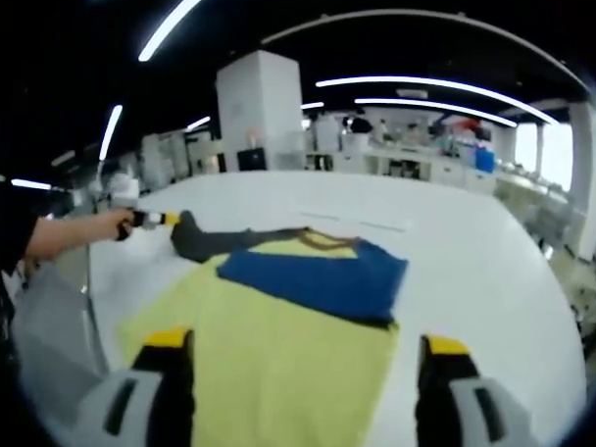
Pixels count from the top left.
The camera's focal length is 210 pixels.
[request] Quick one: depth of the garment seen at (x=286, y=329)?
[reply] 23 centimeters
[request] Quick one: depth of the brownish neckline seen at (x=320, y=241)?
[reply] 42 centimeters
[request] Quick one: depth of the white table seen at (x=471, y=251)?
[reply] 32 centimeters
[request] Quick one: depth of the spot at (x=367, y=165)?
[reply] 239 centimeters
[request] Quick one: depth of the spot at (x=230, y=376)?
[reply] 17 centimeters
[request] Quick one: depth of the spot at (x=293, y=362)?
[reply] 18 centimeters
